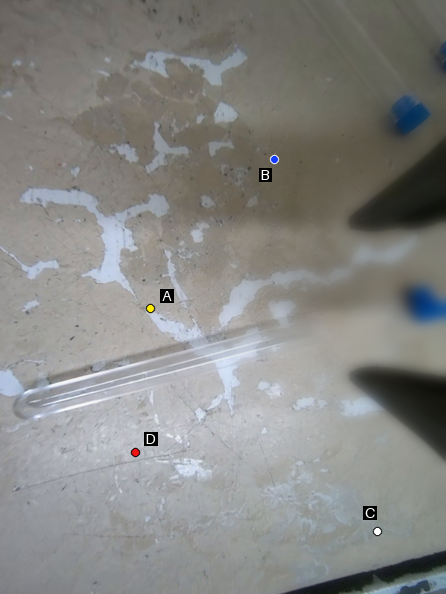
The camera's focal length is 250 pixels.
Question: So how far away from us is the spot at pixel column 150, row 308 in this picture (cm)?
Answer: 14 cm

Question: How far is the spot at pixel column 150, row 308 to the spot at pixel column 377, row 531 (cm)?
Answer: 18 cm

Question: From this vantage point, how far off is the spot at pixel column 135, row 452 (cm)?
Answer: 13 cm

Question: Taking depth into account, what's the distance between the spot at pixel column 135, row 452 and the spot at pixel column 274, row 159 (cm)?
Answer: 19 cm

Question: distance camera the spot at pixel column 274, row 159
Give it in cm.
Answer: 16 cm

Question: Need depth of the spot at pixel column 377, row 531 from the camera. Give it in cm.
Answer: 15 cm

